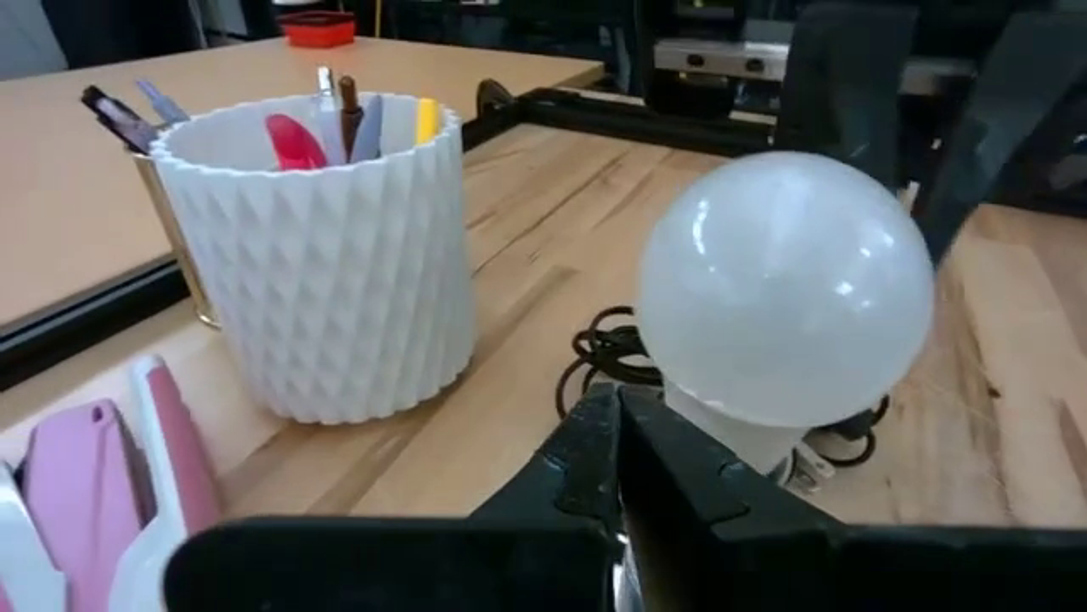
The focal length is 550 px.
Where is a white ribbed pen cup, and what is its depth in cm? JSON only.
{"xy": [330, 254], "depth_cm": 19.9}
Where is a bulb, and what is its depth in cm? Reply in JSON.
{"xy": [787, 288], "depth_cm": 12.1}
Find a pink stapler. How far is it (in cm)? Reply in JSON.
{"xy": [114, 502], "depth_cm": 18.4}
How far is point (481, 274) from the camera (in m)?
0.37
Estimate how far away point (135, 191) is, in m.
0.48
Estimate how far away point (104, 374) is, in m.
0.28
